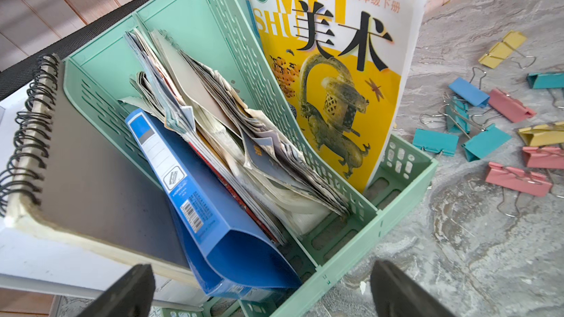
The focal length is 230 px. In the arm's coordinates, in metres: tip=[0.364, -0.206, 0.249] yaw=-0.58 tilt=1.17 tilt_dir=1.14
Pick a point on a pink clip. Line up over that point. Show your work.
Pink clip: pixel (510, 106)
Going straight down, the gripper lands at: (327, 312)
Gap right in the picture ≈ 0.284 m
Gap up in the picture ≈ 0.210 m
Picture right, in the arm's axes = (cos(yaw), sin(yaw)) = (cos(-0.58), sin(-0.58)) = (0.836, -0.548)
Picture up, in the arm's axes = (-sin(yaw), cos(yaw)) = (0.548, 0.836)
Move = gap right × picture right + gap up × picture up = 0.284 × (0.836, -0.548) + 0.210 × (0.548, 0.836) = (0.353, 0.020) m
New position = tip + move = (0.364, -0.206) + (0.353, 0.020) = (0.717, -0.186) m
Distance to move = √(0.353² + 0.020²) = 0.354 m
Already lined up (within 0.02 m)? 0.354 ≥ 0.02, so no
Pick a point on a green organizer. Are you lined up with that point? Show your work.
Green organizer: pixel (195, 10)
Going straight down, the gripper lands at: (327, 312)
Gap right in the picture ≈ -0.080 m
Gap up in the picture ≈ 0.262 m
Picture right, in the arm's axes = (cos(yaw), sin(yaw)) = (cos(-0.58), sin(-0.58)) = (0.836, -0.548)
Picture up, in the arm's axes = (-sin(yaw), cos(yaw)) = (0.548, 0.836)
Move = gap right × picture right + gap up × picture up = -0.080 × (0.836, -0.548) + 0.262 × (0.548, 0.836) = (0.077, 0.263) m
New position = tip + move = (0.364, -0.206) + (0.077, 0.263) = (0.441, 0.057) m
Distance to move = √(0.077² + 0.263²) = 0.274 m
Lined up (within 0.02 m)? 0.274 ≥ 0.02, so no
